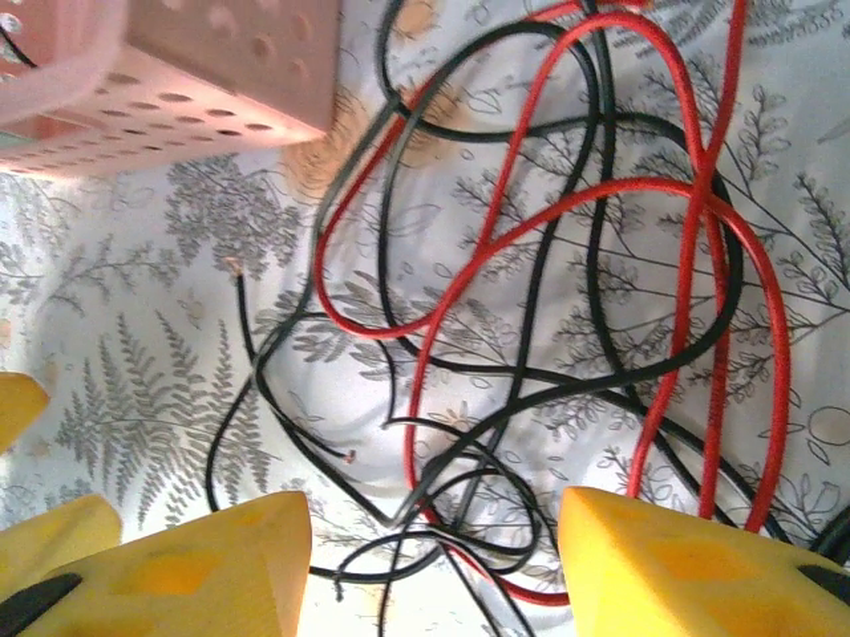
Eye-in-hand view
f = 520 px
[request] Measure the sideways offset of the pink basket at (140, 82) from the jaws. (Unit: millimeters)
[reply] 75 millimetres left
[request] Tell me how far into the scene the pink basket sits, measured from the camera. (Unit: millimeters)
[reply] 133 millimetres
